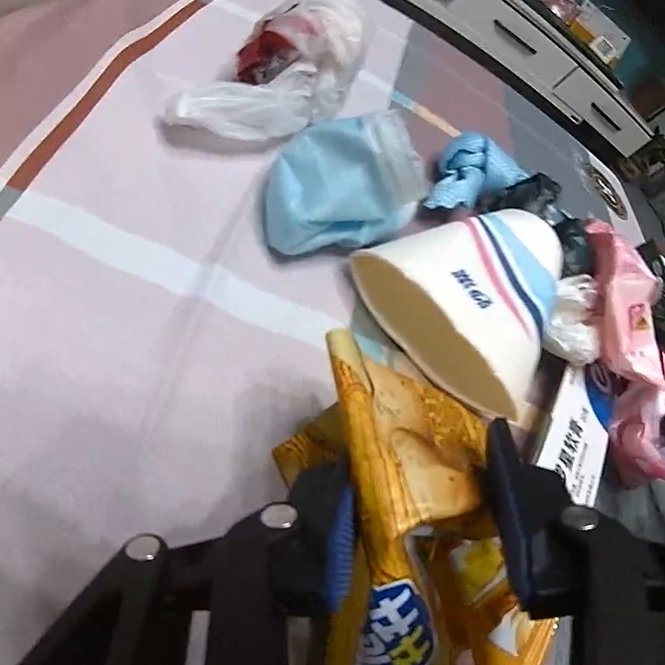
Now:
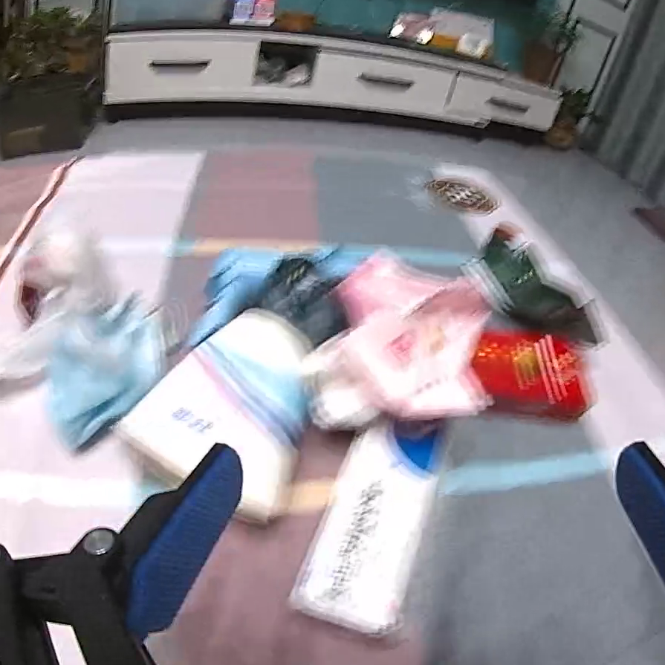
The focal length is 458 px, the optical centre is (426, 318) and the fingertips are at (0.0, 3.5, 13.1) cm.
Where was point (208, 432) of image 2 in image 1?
[488, 308]
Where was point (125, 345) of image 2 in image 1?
[411, 174]
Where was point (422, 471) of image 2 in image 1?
[603, 423]
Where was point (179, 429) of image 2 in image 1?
[460, 292]
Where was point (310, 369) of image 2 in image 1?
[566, 295]
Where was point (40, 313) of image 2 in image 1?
[272, 79]
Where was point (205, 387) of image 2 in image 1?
[479, 261]
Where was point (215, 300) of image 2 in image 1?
[457, 174]
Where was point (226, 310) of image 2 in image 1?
[474, 192]
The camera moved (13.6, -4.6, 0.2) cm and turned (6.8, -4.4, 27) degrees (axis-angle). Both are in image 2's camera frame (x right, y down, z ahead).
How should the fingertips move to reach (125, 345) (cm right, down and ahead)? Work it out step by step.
In image 1: (411, 174)
Lens distortion: too large to triangulate
Estimated depth ≈ 19.2 cm
Right of the camera ≈ -15.0 cm
Down from the camera ≈ 1.4 cm
From the fingertips = (right, down, depth) - fingertips = (-15.0, 1.4, 19.2) - (0.0, 3.5, 13.1) = (-15.0, -2.1, 6.1) cm
Between the fingers? no
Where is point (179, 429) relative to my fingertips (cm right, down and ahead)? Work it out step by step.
In image 1: (460, 292)
Lens distortion: too large to triangulate
Estimated depth ≈ 17.8 cm
Right of the camera ≈ -11.0 cm
Down from the camera ≈ 5.0 cm
From the fingertips = (right, down, depth) - fingertips = (-11.0, 5.0, 17.8) - (0.0, 3.5, 13.1) = (-11.0, 1.5, 4.7) cm
Between the fingers? no
